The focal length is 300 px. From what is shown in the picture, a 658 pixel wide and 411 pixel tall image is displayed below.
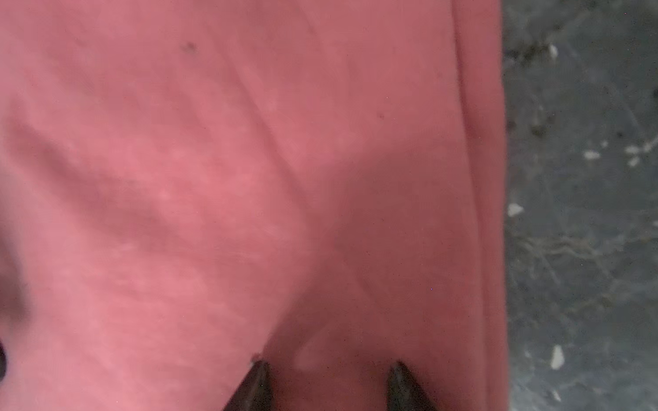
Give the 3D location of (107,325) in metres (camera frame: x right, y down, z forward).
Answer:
(-0.078, 0.040, 0.106)

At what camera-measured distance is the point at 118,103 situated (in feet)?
0.31

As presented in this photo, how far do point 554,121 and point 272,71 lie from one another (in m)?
0.09

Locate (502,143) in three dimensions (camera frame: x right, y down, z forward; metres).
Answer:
(0.057, -0.019, 0.097)

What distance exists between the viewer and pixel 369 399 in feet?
0.33

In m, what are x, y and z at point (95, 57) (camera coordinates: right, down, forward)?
(-0.072, -0.043, 0.093)

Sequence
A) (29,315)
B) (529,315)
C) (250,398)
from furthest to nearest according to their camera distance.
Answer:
1. (29,315)
2. (529,315)
3. (250,398)

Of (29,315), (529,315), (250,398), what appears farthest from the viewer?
(29,315)

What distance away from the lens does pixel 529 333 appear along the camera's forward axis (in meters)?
0.10

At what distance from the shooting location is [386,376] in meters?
0.10

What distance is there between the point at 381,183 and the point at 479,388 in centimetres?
6.9

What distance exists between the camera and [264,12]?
92mm

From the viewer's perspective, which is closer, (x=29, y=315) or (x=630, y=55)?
(x=630, y=55)

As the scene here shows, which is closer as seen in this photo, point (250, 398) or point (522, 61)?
point (250, 398)

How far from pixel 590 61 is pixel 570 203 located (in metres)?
0.04

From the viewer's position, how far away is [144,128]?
0.305 ft

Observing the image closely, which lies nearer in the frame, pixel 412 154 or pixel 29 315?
pixel 412 154

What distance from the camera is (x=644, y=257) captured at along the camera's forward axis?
0.09m

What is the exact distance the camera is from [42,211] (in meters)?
0.10

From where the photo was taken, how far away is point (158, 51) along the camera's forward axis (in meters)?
0.09

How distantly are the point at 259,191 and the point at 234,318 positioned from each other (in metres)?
0.04

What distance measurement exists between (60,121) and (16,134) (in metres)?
0.02

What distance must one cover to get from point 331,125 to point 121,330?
99mm
